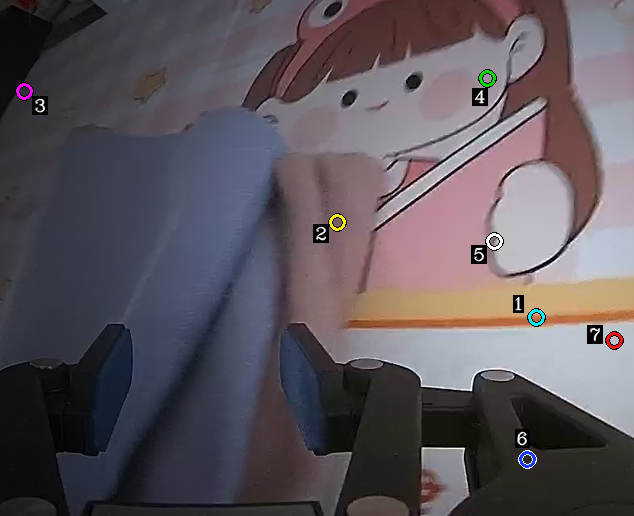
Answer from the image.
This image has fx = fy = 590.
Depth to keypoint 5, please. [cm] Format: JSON {"answer_cm": 21.3}
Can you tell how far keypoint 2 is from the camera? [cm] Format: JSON {"answer_cm": 24.5}
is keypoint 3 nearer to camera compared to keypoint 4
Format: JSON {"answer": false}
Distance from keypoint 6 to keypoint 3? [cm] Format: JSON {"answer_cm": 73.6}
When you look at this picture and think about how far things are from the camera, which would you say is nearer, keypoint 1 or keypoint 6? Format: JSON {"answer": "keypoint 6"}
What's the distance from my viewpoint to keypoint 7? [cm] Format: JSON {"answer_cm": 17.1}
